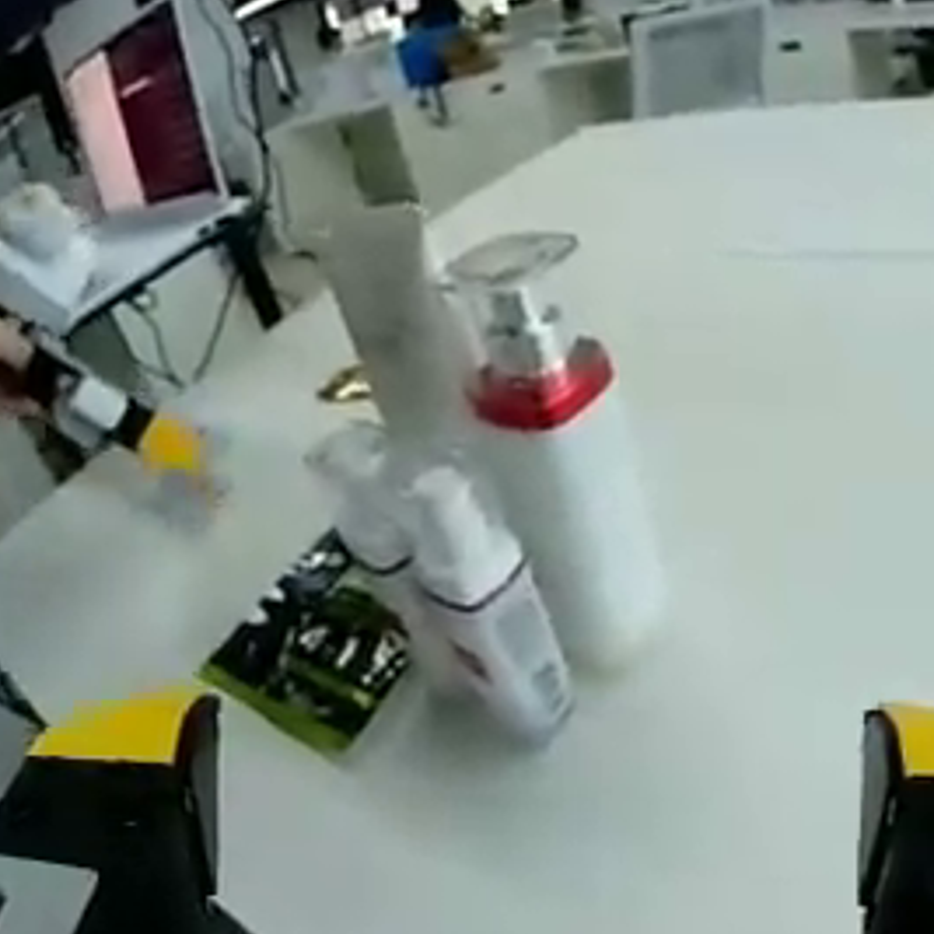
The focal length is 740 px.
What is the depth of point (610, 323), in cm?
54.8
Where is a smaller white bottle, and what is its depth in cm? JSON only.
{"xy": [477, 582], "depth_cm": 21.3}
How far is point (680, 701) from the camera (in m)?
0.250
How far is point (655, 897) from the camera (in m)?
0.182
